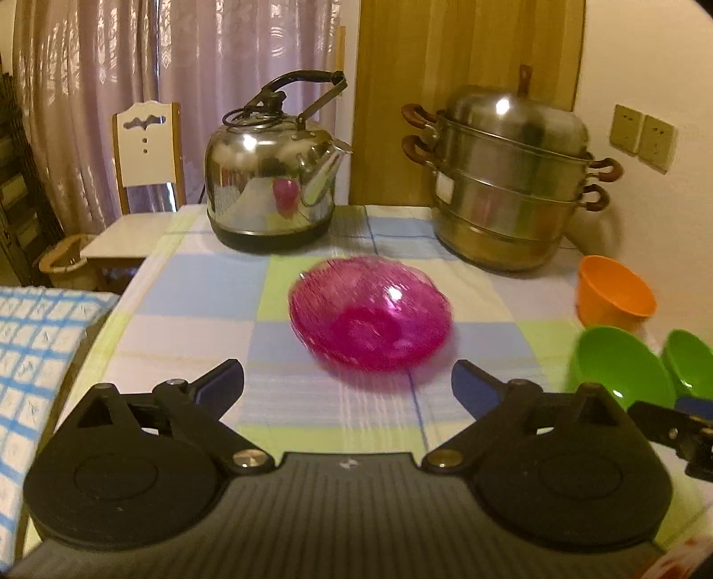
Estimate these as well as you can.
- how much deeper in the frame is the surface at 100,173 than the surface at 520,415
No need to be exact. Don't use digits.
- Forty-nine inches
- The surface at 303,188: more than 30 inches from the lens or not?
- No
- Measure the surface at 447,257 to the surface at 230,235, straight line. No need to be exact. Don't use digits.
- Fourteen inches
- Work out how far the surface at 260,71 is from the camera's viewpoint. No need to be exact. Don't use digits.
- Forty-eight inches
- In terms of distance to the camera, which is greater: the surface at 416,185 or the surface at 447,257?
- The surface at 416,185
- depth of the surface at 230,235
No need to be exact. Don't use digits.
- Twenty inches
